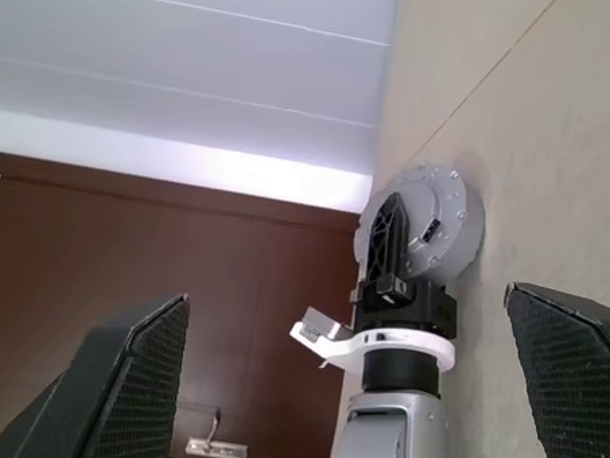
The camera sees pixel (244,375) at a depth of 106 cm.
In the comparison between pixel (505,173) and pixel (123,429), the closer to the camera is pixel (123,429).
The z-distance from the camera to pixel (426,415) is 28 cm.
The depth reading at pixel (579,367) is 8 cm.
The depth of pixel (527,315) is 10 cm.
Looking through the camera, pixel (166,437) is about 8 cm away.
